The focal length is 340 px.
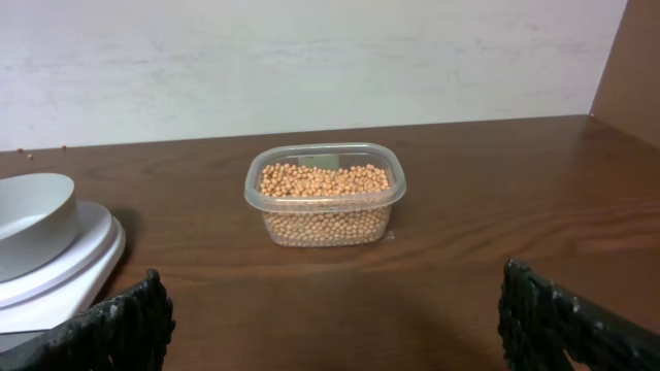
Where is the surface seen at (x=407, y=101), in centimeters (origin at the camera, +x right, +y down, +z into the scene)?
(14.6, -14.8, 60.4)

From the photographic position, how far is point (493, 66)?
58.4 cm

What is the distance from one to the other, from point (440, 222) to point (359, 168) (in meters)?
0.11

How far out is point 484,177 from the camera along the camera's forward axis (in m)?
0.46

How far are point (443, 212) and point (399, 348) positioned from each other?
0.615 feet

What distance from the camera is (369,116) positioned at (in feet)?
2.01

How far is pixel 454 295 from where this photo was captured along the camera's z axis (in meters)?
0.29

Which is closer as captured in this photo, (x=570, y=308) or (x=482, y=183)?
(x=570, y=308)

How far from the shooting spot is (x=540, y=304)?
0.07m

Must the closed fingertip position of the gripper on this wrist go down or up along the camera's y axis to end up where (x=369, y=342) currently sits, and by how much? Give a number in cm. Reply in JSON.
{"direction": "down", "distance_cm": 8.9}

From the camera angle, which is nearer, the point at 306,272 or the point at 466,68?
the point at 306,272

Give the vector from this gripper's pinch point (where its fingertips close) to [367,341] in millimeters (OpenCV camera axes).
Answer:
(32, 89, 165)

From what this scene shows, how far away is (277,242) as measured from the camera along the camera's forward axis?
349 mm

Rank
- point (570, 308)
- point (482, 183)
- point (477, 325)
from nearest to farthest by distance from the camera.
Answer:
point (570, 308) → point (477, 325) → point (482, 183)

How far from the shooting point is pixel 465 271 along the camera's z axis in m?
0.32

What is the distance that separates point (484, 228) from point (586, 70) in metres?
0.46

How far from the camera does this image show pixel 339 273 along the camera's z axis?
12.62 inches

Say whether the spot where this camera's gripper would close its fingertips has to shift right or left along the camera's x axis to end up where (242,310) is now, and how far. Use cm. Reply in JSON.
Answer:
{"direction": "left", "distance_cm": 7.3}

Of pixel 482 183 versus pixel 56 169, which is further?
pixel 56 169

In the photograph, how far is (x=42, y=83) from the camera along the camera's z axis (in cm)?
53.5

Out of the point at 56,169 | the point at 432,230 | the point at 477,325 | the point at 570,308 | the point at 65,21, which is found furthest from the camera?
the point at 56,169

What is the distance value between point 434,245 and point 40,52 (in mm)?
636

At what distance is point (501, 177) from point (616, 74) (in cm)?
35.0

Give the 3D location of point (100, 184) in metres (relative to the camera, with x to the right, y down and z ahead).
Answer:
(-0.328, 0.002, 0.481)

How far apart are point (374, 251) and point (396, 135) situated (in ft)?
0.98

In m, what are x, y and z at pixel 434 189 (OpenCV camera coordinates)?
(0.142, 0.007, 0.439)

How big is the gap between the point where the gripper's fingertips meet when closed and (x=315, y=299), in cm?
21.3
